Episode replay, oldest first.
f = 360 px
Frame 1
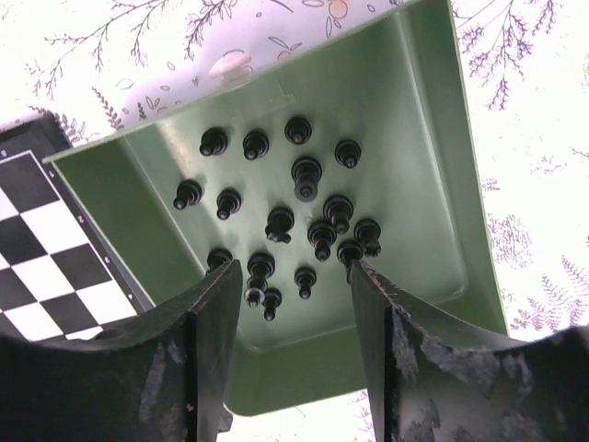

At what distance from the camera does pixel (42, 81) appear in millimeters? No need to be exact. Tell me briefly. The camera is separated from pixel (42, 81) by 208 millimetres.
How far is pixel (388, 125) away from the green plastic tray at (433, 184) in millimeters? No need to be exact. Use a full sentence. The real-world distance between pixel (388, 125) and the green plastic tray at (433, 184) is approximately 48 millimetres.
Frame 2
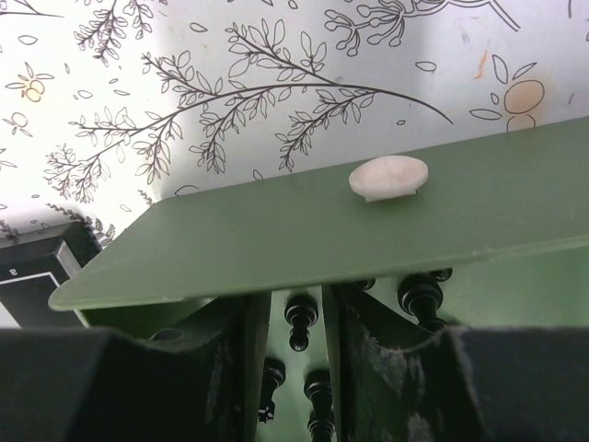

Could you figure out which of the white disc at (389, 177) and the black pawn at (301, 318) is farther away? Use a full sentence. Between the white disc at (389, 177) and the black pawn at (301, 318), the one lying at greater depth is the black pawn.
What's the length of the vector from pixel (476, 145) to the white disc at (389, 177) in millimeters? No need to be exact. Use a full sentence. The distance separating pixel (476, 145) and the white disc at (389, 177) is roughly 42 millimetres.
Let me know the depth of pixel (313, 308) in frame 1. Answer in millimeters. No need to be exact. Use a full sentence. Seen from the camera, pixel (313, 308) in frame 1 lies at a depth of 271 millimetres.
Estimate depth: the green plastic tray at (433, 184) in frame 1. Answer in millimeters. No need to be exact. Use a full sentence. Measured from the camera, the green plastic tray at (433, 184) in frame 1 is 225 millimetres away.
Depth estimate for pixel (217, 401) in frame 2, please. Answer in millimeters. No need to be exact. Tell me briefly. Pixel (217, 401) in frame 2 sits 63 millimetres from the camera.
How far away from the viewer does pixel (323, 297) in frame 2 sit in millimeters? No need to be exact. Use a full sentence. The estimated depth of pixel (323, 297) in frame 2 from the camera is 156 millimetres.
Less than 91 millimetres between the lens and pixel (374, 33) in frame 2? no
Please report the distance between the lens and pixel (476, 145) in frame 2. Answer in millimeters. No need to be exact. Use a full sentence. The camera is separated from pixel (476, 145) in frame 2 by 123 millimetres.
